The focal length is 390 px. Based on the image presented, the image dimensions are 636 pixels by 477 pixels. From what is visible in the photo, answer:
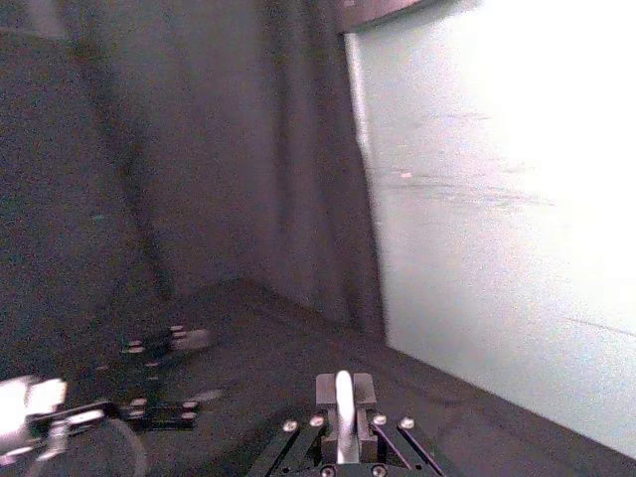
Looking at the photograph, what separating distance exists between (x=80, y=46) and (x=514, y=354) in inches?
37.80

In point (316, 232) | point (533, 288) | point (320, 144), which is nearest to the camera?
point (533, 288)

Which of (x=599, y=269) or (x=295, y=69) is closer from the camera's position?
(x=599, y=269)

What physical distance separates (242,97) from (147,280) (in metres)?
0.427

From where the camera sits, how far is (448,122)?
0.709 metres

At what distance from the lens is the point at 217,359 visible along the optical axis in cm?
59.0

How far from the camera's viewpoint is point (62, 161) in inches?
26.63

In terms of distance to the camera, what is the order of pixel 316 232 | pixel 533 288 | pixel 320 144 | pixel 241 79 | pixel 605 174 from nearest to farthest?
1. pixel 605 174
2. pixel 533 288
3. pixel 241 79
4. pixel 320 144
5. pixel 316 232

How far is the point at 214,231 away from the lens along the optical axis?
2.804 feet

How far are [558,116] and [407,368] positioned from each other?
428 mm

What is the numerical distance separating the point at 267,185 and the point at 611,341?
68.6 cm

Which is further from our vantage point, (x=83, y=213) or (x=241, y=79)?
(x=241, y=79)

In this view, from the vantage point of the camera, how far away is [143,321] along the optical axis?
76.6cm

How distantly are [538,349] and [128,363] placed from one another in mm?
681

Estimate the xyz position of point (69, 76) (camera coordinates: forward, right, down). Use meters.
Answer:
(0.655, -0.420, -0.276)

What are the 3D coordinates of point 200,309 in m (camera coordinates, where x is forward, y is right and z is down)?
(0.770, -0.231, 0.139)

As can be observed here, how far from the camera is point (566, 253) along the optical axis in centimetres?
62.3

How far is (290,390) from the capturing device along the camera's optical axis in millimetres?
492

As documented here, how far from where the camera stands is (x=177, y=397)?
1.706ft

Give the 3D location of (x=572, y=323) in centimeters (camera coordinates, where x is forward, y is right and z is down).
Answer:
(64.9, 42.7, 14.1)

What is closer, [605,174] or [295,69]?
[605,174]

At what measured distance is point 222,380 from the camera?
53.7 cm

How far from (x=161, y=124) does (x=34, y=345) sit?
0.472 metres
